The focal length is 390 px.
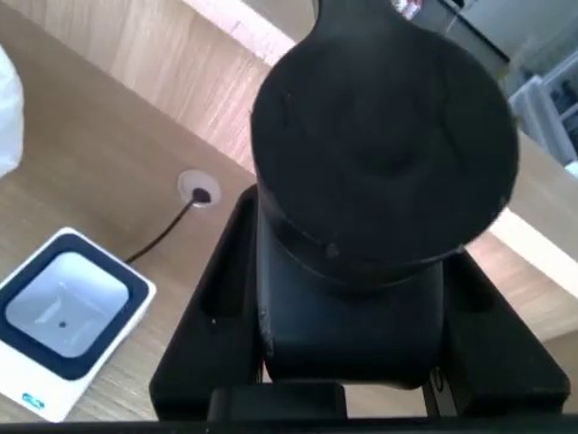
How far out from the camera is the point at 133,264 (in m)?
0.394

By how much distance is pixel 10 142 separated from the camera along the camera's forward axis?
0.371m

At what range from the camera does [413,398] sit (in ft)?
1.689

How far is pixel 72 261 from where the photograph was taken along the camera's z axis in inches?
13.41

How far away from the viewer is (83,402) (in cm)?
31.2

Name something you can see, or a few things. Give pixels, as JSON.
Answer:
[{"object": "scanner", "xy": [55, 316]}]

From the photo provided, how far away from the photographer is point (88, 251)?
35.3cm
